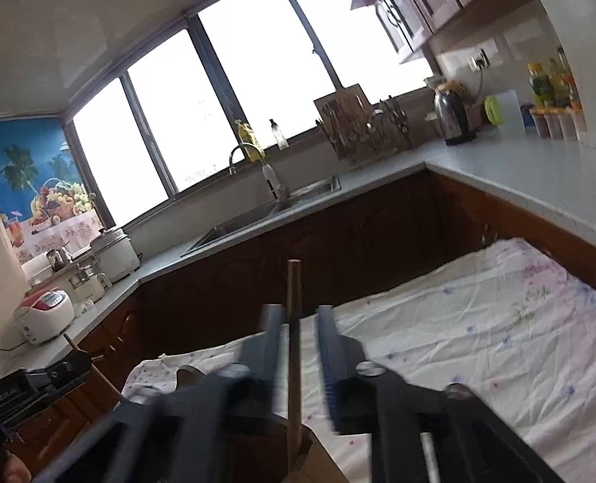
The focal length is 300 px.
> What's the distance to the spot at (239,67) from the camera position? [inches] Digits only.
65.5
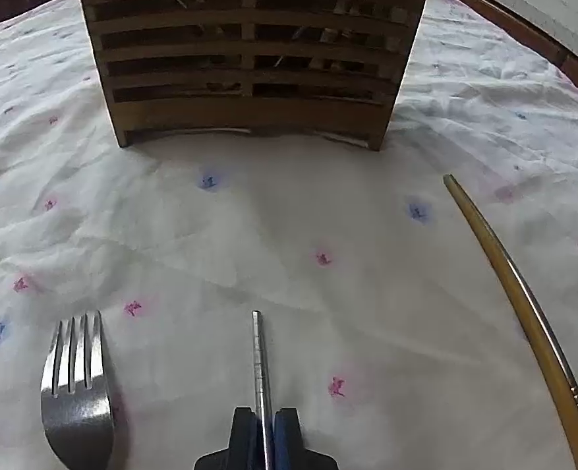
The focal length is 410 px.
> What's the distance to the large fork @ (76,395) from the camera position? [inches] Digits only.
4.3
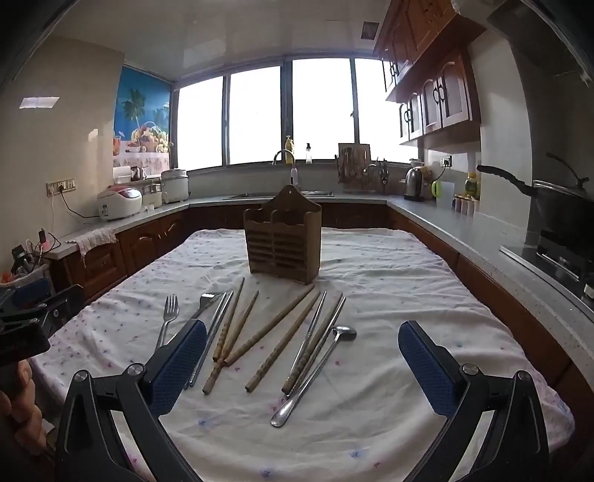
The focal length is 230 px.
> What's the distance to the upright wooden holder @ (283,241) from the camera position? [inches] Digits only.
17.4
